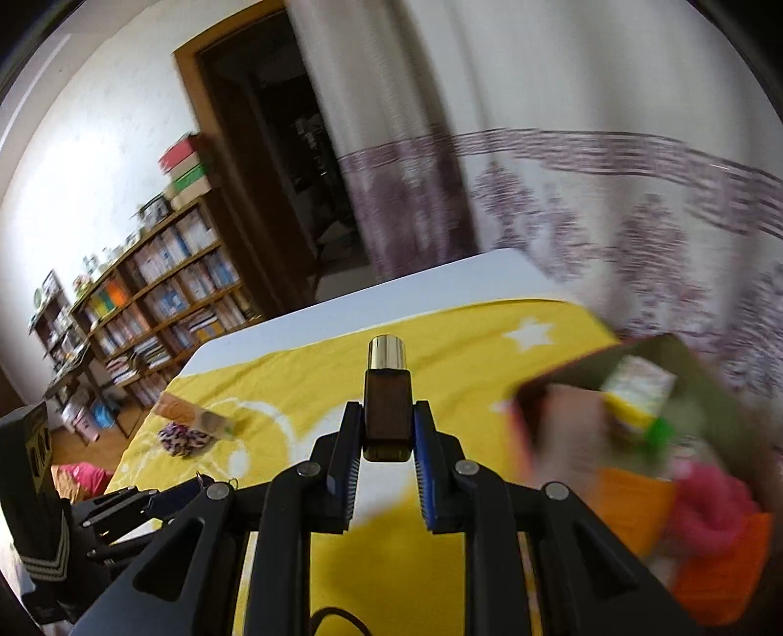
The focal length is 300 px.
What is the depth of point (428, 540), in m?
0.178
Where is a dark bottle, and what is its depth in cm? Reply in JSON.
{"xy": [386, 411], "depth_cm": 11.4}
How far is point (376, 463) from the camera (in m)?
0.252
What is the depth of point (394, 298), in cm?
51.2
